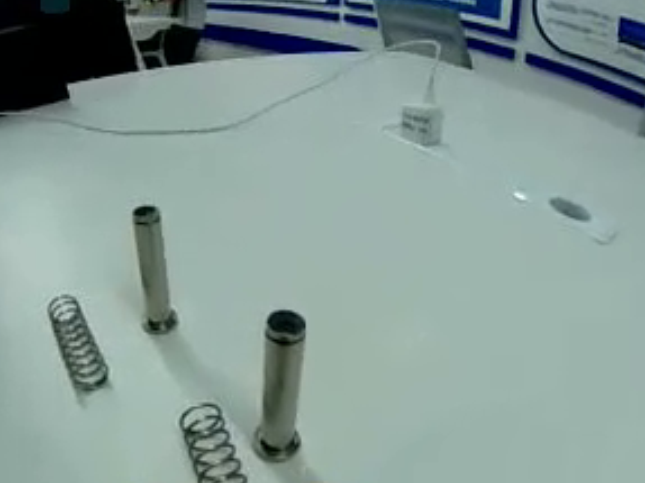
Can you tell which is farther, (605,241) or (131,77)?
(131,77)

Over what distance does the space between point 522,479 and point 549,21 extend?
2207mm

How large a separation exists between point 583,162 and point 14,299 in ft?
1.892

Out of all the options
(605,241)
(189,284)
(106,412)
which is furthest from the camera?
(605,241)

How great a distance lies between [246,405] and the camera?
0.171 meters

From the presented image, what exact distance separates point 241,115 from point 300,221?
0.824 ft

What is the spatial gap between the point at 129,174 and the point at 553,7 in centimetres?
211.9

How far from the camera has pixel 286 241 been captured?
28.0 cm

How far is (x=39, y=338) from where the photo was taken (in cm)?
18.6

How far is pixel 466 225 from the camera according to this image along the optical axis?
0.322 m

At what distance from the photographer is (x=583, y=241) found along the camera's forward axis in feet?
1.060

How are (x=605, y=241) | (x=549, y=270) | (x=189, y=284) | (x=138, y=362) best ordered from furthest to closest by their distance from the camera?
(x=605, y=241), (x=549, y=270), (x=189, y=284), (x=138, y=362)

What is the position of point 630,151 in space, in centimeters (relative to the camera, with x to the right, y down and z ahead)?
(48.3, -14.2, 61.4)

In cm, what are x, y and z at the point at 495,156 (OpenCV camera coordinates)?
(18.2, -8.9, 46.8)

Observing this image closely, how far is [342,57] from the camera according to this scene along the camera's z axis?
95.8 cm

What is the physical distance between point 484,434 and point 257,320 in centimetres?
11.3

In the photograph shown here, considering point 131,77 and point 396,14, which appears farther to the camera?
point 396,14

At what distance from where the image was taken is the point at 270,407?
0.458 feet

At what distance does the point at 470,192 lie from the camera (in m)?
0.374

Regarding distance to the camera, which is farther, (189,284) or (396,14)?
(396,14)

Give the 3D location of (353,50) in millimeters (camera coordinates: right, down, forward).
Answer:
(230, -1205, 2839)

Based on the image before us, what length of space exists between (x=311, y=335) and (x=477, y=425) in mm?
84

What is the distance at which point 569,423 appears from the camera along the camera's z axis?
0.174m
